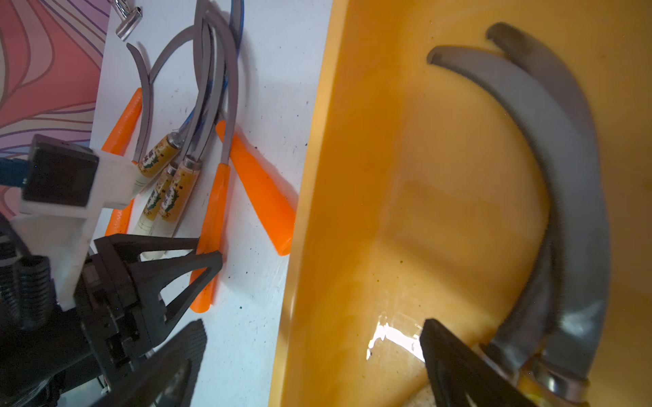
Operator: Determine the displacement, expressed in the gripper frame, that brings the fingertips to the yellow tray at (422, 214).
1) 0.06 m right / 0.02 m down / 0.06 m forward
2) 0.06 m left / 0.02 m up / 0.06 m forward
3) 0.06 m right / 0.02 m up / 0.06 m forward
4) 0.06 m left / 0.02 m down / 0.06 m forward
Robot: 3
